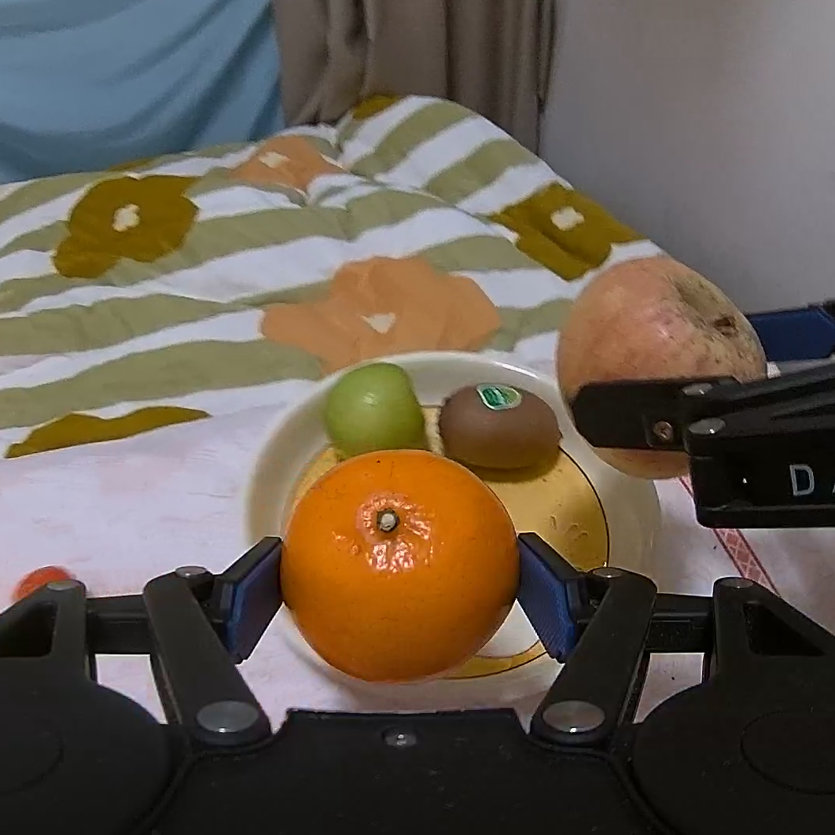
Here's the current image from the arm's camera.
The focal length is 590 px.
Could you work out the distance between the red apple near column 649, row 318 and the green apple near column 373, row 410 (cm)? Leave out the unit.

15.8

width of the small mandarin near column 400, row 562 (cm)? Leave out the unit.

5.5

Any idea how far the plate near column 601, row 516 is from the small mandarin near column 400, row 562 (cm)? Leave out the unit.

19.6

